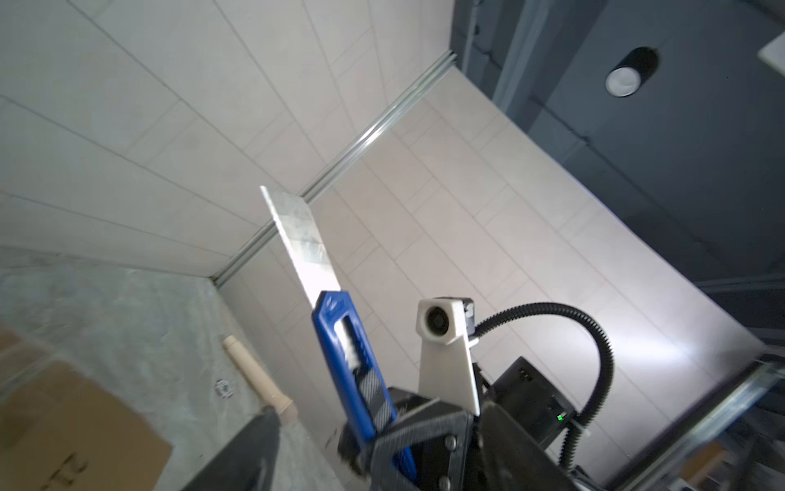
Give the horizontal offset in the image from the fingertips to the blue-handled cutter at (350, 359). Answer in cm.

1.4 left

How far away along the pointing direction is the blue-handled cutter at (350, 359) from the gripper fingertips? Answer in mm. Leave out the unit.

44

